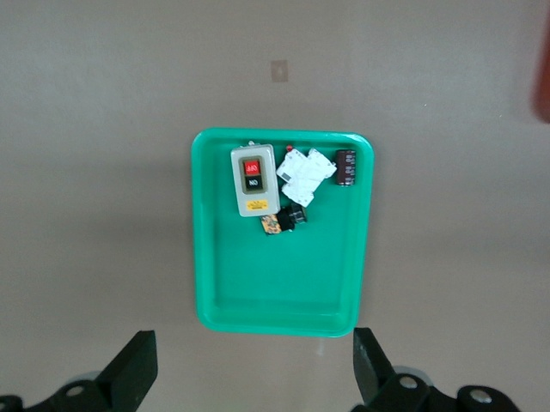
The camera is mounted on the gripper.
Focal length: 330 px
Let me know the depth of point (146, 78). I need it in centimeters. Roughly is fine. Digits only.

49

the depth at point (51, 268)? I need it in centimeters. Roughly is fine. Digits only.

57

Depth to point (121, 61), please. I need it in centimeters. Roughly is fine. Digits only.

48

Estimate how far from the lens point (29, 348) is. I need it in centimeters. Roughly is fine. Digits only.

62

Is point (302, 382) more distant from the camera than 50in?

No

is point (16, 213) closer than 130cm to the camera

Yes

